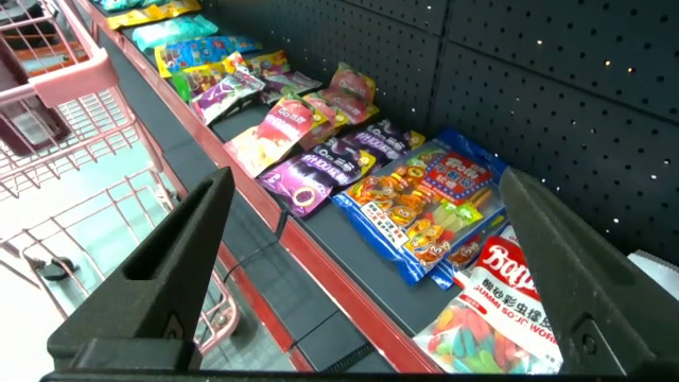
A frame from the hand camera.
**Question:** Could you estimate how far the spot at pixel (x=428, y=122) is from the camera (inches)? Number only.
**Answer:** 23.9

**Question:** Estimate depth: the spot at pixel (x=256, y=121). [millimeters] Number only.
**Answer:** 661

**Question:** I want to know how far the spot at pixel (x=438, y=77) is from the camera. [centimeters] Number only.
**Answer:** 54.3

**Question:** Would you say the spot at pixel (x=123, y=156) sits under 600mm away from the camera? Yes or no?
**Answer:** No

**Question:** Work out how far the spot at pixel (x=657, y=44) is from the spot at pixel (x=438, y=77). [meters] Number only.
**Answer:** 0.260

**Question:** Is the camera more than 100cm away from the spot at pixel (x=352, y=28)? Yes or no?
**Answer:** No

